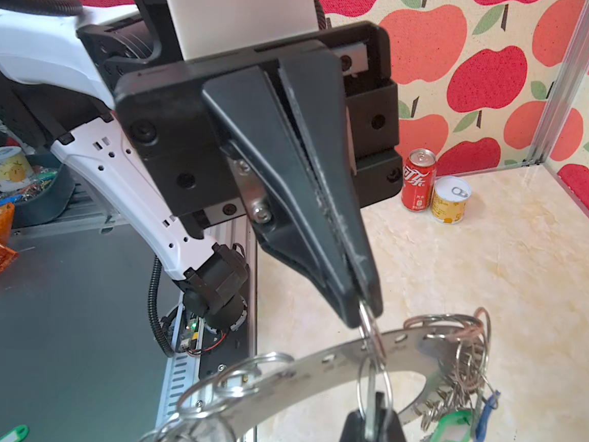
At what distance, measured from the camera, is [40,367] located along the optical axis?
2.012ft

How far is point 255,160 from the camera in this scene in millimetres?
100

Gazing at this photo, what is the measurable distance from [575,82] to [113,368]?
3.351 feet

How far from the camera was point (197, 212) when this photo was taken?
15.6 centimetres

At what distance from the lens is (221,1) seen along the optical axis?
128 mm

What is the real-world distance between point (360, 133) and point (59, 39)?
0.240 meters

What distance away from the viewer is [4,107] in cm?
39.6

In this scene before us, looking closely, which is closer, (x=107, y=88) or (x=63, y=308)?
(x=107, y=88)

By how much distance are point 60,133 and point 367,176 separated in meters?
0.386

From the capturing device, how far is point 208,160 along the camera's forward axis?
136 mm

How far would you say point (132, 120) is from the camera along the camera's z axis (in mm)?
121

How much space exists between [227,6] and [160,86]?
0.037 metres

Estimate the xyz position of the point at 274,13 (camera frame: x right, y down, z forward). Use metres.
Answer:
(-0.005, -0.071, 0.133)

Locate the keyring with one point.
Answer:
(390,383)

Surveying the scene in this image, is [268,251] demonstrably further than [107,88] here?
No

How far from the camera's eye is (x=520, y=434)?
40.2 cm

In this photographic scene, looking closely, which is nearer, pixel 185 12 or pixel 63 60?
pixel 185 12

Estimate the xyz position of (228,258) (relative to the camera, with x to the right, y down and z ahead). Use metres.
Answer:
(-0.087, 0.051, 0.520)
